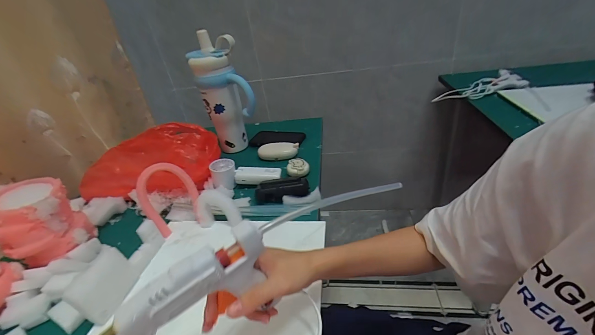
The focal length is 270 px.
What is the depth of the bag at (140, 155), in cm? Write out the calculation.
Endpoints: (84, 174), (220, 156)
Real size ≈ 30.9 cm
Size in the image = √((220 - 84)² + (174 - 156)²) = 137 px
Distance = focal length × real size / size in the image = 270 × 30.9 / 137 = 60.9 cm
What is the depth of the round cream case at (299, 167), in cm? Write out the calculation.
Endpoints: (286, 168), (309, 168)
Real size ≈ 5.3 cm
Size in the image = 309 - 286 = 23 px
Distance = focal length × real size / size in the image = 270 × 5.3 / 23 = 62.2 cm
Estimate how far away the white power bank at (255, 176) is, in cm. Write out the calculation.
Endpoints: (234, 175), (280, 177)
Real size ≈ 10.0 cm
Size in the image = √((280 - 234)² + (177 - 175)²) = 46 px
Distance = focal length × real size / size in the image = 270 × 10.0 / 46 = 58.7 cm
